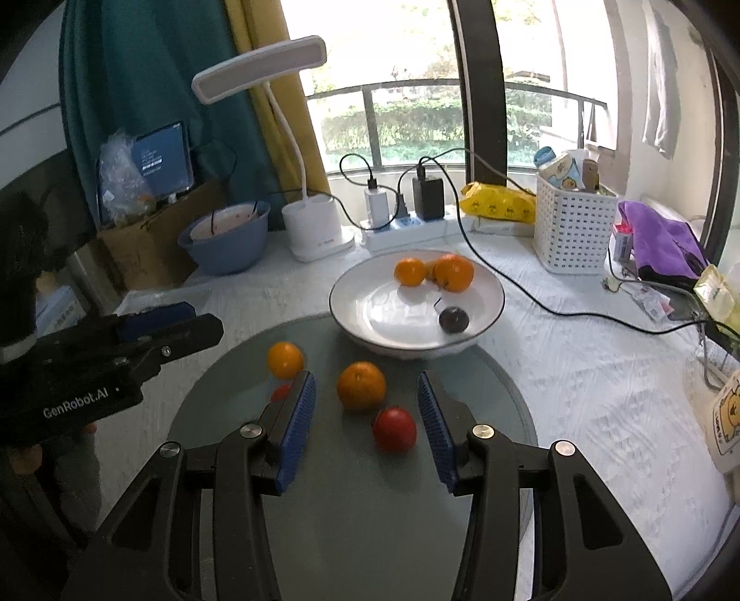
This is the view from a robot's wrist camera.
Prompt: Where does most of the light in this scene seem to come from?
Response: Daylight from the window

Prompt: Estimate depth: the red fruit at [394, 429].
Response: approx. 0.17 m

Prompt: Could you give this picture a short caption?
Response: Robot gripper reaching toward fruit on a table

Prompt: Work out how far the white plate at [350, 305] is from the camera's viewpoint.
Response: approx. 0.30 m

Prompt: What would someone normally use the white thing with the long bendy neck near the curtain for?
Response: It's a desk lamp, used to light up a table for reading or working.

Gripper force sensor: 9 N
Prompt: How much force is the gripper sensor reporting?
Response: 9 N

